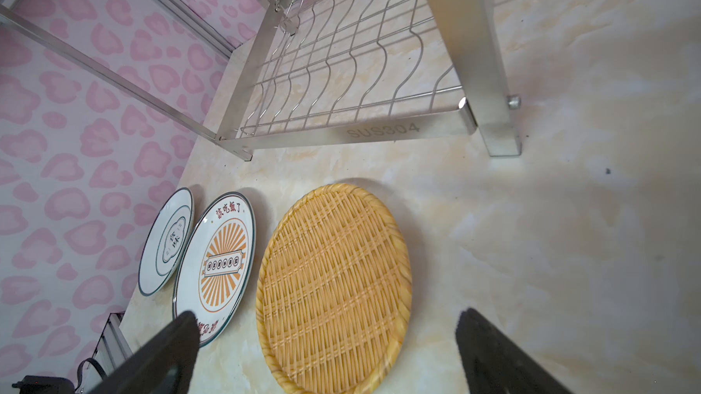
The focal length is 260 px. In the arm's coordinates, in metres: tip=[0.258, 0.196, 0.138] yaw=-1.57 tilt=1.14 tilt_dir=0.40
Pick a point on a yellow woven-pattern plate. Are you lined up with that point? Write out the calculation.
Yellow woven-pattern plate: at (334, 278)
Where the gripper would land if lowered vertically: (448, 333)
Error right in the picture ≈ -0.094 m
Error up in the picture ≈ 0.043 m
Picture right, in the arm's axes = (cos(yaw), sin(yaw)) = (cos(-1.57), sin(-1.57)) = (0.001, -1.000)
Picture up, in the arm's axes = (-sin(yaw), cos(yaw)) = (1.000, 0.001)
Move = error right * picture right + error up * picture up = -0.094 * (0.001, -1.000) + 0.043 * (1.000, 0.001) = (0.043, 0.094) m
New position = tip + move = (0.258, 0.196) + (0.043, 0.094) = (0.301, 0.290) m
Distance to move = sqrt(0.043^2 + 0.094^2) = 0.103 m
Lined up (within 0.02 m)? 0.103 >= 0.02, so no
